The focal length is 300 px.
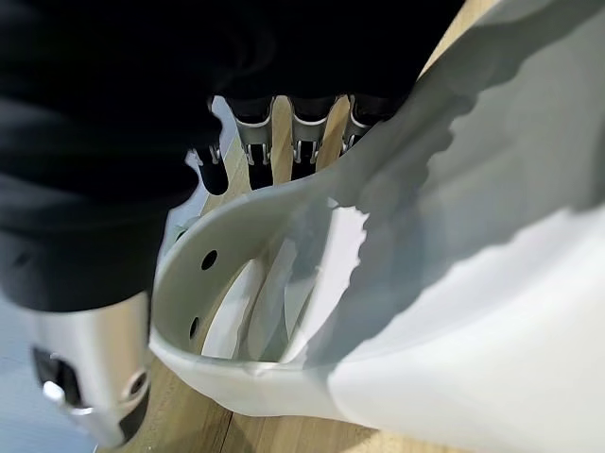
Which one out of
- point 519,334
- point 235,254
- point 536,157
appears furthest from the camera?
point 235,254

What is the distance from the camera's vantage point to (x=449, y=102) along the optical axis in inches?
4.15

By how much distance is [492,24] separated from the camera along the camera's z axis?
0.319 feet

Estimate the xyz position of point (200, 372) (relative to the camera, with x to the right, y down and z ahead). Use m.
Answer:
(-0.030, 0.046, 0.104)

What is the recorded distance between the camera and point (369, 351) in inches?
3.19

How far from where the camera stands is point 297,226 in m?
0.140

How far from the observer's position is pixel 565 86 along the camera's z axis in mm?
81

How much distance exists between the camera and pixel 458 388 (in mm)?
68

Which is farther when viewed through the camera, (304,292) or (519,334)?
(304,292)

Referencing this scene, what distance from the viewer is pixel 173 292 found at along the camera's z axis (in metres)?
0.134

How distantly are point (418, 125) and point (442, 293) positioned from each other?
2.51 inches

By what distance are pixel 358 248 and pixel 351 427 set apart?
0.135 meters

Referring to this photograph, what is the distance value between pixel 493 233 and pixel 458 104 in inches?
1.99

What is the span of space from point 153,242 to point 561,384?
8.9cm

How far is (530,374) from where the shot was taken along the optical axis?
62 mm

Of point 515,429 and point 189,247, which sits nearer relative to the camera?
point 515,429

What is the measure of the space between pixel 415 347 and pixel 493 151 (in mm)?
66

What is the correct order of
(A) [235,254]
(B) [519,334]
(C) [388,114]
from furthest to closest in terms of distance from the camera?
(A) [235,254], (C) [388,114], (B) [519,334]

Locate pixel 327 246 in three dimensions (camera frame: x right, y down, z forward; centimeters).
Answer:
(1.7, 0.2, 13.0)

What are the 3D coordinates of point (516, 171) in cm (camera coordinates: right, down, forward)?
(6.5, -2.0, 8.5)

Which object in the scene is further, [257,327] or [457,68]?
[257,327]

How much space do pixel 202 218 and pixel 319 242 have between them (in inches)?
2.12

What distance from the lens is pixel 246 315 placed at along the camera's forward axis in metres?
0.144
